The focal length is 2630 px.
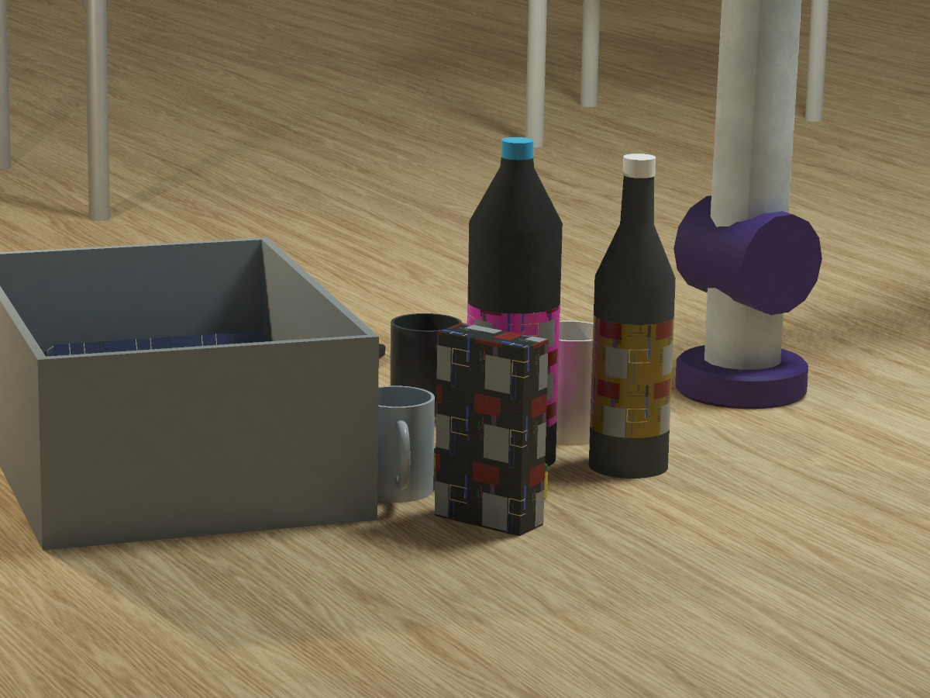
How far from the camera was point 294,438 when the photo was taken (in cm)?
230.9

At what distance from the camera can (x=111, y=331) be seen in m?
2.640

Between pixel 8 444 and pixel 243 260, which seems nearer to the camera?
pixel 8 444

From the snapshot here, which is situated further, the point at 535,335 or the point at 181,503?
the point at 535,335

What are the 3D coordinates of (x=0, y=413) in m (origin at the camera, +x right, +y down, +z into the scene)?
(-0.434, 0.060, 2.456)

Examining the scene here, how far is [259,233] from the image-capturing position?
11.338 ft

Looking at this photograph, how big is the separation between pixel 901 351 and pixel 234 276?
776mm

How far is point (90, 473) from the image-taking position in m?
2.257

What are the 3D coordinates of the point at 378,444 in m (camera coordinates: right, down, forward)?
(-0.079, 0.087, 2.390)

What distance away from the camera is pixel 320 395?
230.6cm

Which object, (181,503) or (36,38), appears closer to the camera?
(181,503)

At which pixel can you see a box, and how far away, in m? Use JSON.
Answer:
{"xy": [490, 428], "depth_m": 2.311}

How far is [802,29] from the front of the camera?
5331mm

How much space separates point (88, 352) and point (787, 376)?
0.717 m

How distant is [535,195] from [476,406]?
24.2 centimetres

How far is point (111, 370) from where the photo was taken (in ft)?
7.348

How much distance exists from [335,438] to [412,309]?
0.776m

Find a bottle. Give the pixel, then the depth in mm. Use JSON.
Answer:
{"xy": [632, 338], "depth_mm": 2446}

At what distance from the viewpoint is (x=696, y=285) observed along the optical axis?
2.757 meters
